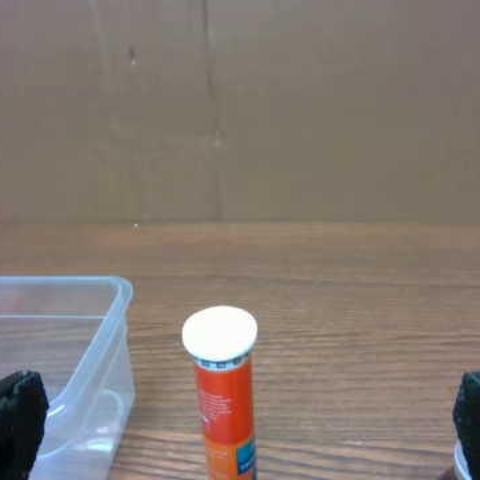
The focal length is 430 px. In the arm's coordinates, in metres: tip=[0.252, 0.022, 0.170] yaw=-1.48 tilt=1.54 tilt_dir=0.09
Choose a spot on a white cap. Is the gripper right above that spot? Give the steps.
White cap: pixel (219, 331)
Going straight down, the gripper lands: below the image
Error right in the image ≈ -0.014 m
Error up in the image ≈ 0.089 m
Image right, in the arm's axes = (cos(yaw), sin(yaw)) = (cos(-1.48), sin(-1.48)) = (0.091, -0.996)
Image up, in the arm's axes = (-sin(yaw), cos(yaw)) = (0.996, 0.091)
Move = error right · image right + error up · image up = -0.014 · (0.091, -0.996) + 0.089 · (0.996, 0.091) = (0.087, 0.022) m
Goal = tip + move = (0.252, 0.022) + (0.087, 0.022) = (0.339, 0.044) m
Length of the move = √(0.087² + 0.022²) = 0.090 m
Lined up (within 0.02 m)? 0.090 ≥ 0.02, so no
